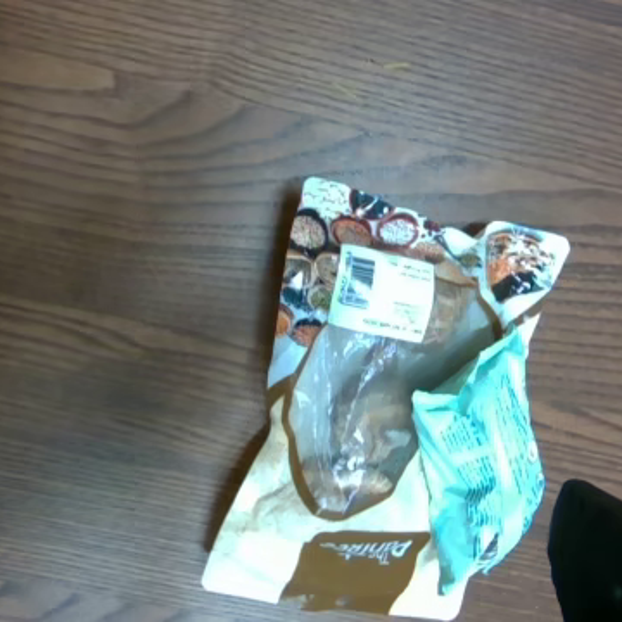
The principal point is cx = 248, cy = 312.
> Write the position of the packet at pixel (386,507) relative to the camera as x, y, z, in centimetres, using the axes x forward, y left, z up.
(29.4, -7.2, -10.2)
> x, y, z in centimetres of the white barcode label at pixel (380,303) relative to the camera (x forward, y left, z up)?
(27.4, -6.5, 0.5)
